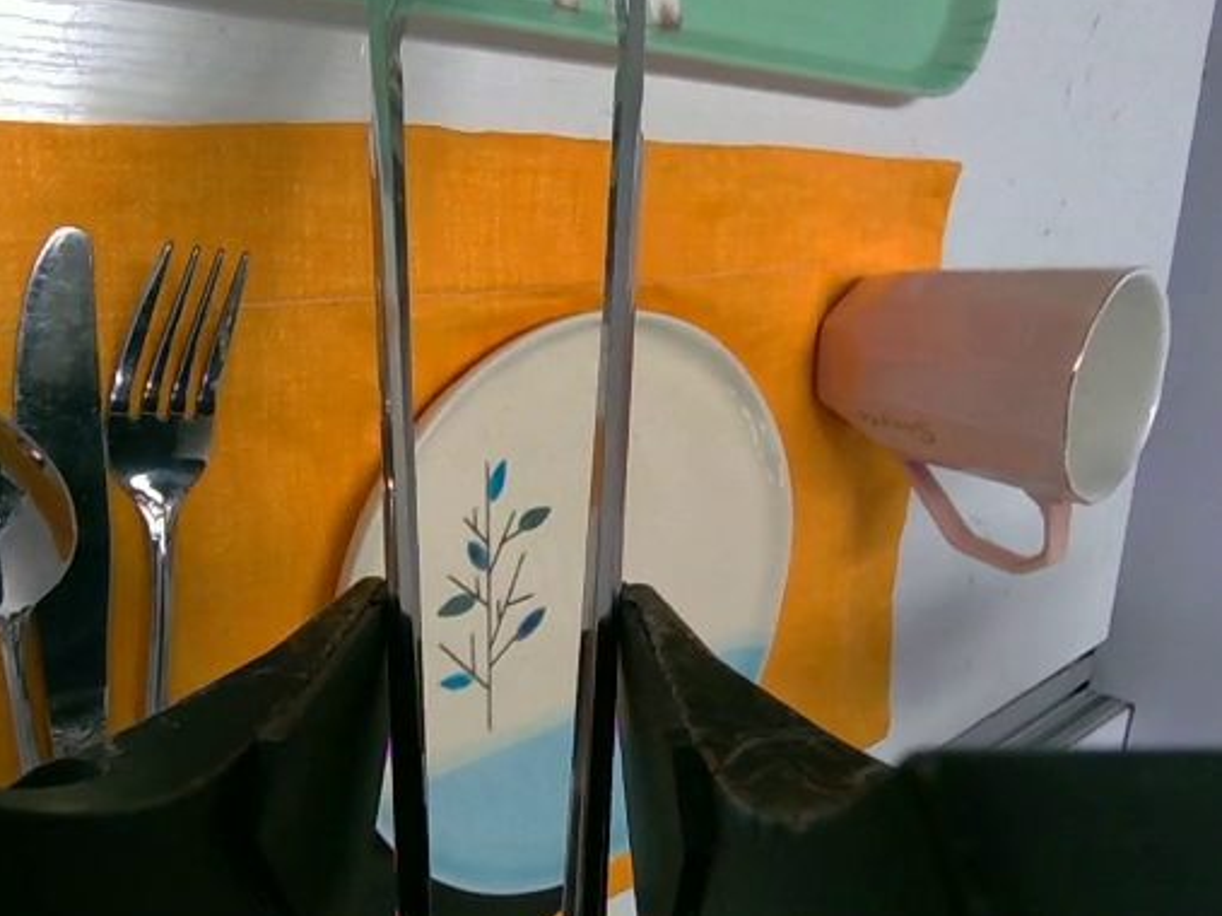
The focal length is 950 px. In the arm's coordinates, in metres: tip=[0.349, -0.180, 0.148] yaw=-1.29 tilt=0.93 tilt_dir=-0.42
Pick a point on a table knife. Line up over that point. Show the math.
Table knife: pixel (56, 343)
Where the gripper would land: (203, 480)
Gap right in the picture ≈ -0.031 m
Gap up in the picture ≈ 0.036 m
Picture right, in the arm's axes = (cos(yaw), sin(yaw)) = (cos(-1.29), sin(-1.29)) = (0.277, -0.961)
Picture up, in the arm's axes = (-sin(yaw), cos(yaw)) = (0.961, 0.277)
Move = gap right · picture right + gap up · picture up = -0.031 · (0.277, -0.961) + 0.036 · (0.961, 0.277) = (0.026, 0.040) m
Goal = tip + move = (0.349, -0.180) + (0.026, 0.040) = (0.375, -0.140) m
Length of the move = √(0.026² + 0.040²) = 0.048 m
Lined up before the move (within 0.02 m)? 0.048 ≥ 0.02, so no
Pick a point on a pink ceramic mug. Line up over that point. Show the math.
Pink ceramic mug: pixel (1008, 377)
Where the gripper would land: (203, 480)
Gap right in the picture ≈ 0.247 m
Gap up in the picture ≈ 0.017 m
Picture right, in the arm's axes = (cos(yaw), sin(yaw)) = (cos(-1.29), sin(-1.29)) = (0.277, -0.961)
Picture up, in the arm's axes = (-sin(yaw), cos(yaw)) = (0.961, 0.277)
Move = gap right · picture right + gap up · picture up = 0.247 · (0.277, -0.961) + 0.017 · (0.961, 0.277) = (0.085, -0.233) m
Goal = tip + move = (0.349, -0.180) + (0.085, -0.233) = (0.434, -0.413) m
Length of the move = √(0.085² + (-0.233)²) = 0.248 m
Lined up before the move (within 0.02 m)? 0.248 ≥ 0.02, so no
